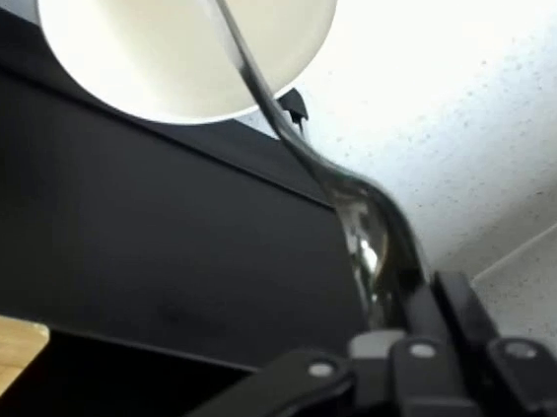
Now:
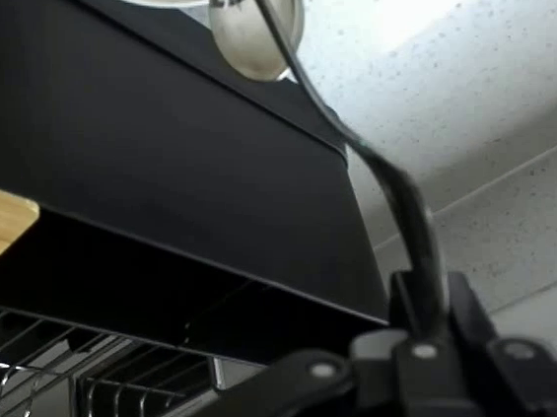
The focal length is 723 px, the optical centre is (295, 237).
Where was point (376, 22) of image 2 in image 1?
[399, 87]
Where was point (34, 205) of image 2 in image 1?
[44, 328]
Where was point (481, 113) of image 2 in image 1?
[519, 167]
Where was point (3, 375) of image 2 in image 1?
out of view
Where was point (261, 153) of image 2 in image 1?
[290, 237]
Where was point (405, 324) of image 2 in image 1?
on the gripper
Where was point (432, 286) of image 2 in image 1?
on the gripper
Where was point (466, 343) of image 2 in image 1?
on the gripper
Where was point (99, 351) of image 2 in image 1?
out of view
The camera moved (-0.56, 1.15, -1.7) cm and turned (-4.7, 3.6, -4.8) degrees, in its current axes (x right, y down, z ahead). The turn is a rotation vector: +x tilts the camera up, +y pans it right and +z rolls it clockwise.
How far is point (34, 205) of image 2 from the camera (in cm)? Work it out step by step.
Same point in image 1: (44, 328)
Lens distortion: small
Corrected for the turn = (44, 328) rotated by (4.7, -3.6, 4.8) degrees = (-11, 246)
Disparity in x = -11 - 34 = -45 px
Pixels from centre = -11 - 295 = -306 px
Depth = (focal length · move right - pixels from centre · move ahead) / disparity = (723 · (-0.56) - (-306) · (-1.7)) / (-45) = (-404.88 - 520.2) / (-45) = -925.08 / (-45) = 20.6 cm
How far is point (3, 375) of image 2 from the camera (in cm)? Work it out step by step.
Same point in image 1: out of view, so can't triangulate
Depth by eye ≈ 53.2 cm
